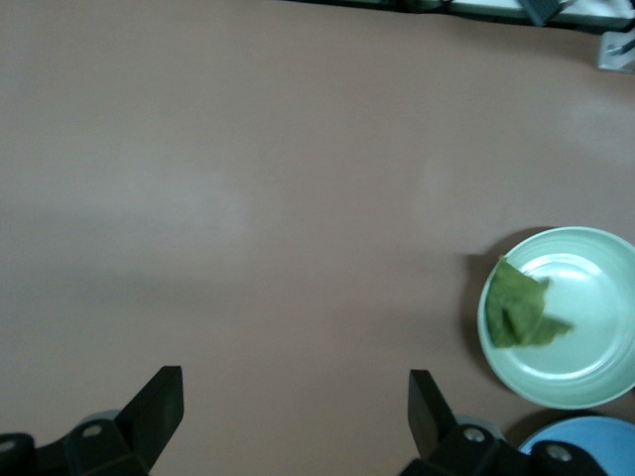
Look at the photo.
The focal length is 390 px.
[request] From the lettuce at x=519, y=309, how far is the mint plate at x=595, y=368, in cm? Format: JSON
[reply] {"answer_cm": 12.5}
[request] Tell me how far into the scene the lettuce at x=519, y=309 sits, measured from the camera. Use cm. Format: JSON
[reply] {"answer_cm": 40.8}
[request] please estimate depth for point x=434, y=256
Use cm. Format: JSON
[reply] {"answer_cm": 44.2}
